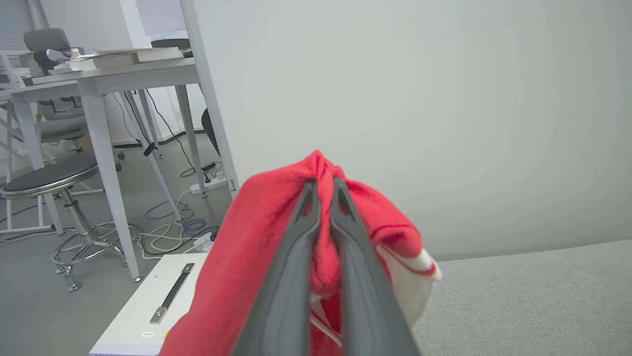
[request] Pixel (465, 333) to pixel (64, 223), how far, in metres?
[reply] 1.954 meters.
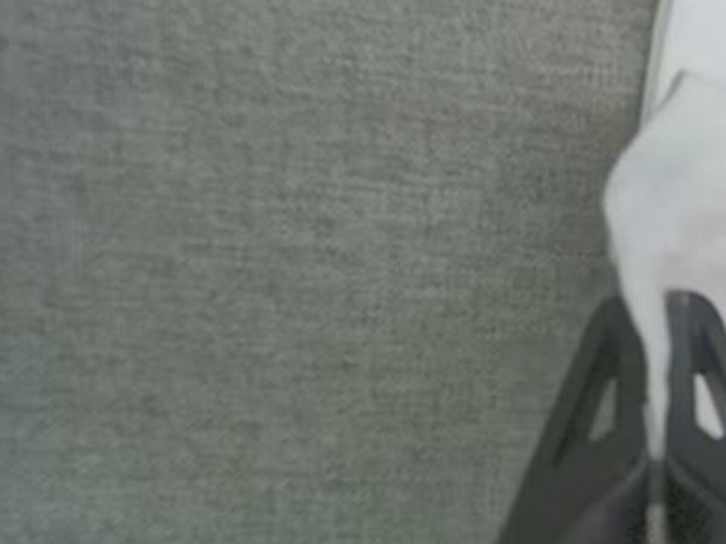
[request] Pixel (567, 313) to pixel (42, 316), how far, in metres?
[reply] 0.064 meters.
